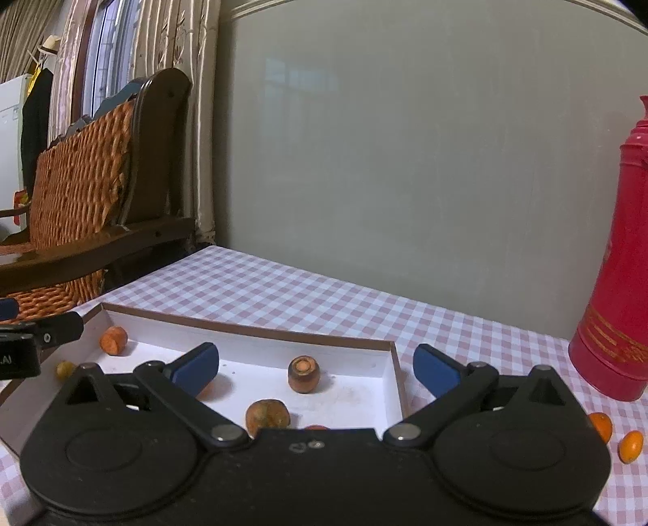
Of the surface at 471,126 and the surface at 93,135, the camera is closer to the surface at 471,126.
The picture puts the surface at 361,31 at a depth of 14.9 inches.
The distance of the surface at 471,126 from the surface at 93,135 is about 34.1 inches.
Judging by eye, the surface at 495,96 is 12.6 inches from the camera.
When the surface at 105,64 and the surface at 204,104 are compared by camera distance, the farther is the surface at 105,64.
